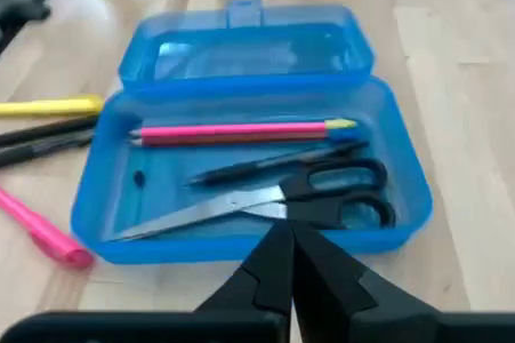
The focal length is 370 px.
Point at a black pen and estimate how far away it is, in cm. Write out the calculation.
Location: (234, 172)
Opposite edges: (189, 183), (366, 140)
Span in the image = √((366 − 189)² + (183 − 140)²) = 182 px
True span ≈ 13.4 cm
Distance = focal length × true span / span in the image = 370 × 13.4 / 182 = 27.2 cm
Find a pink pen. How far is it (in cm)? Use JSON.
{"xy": [57, 244], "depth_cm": 23.3}
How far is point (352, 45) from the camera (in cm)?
34.5
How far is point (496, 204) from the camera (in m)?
0.242
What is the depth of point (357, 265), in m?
0.075
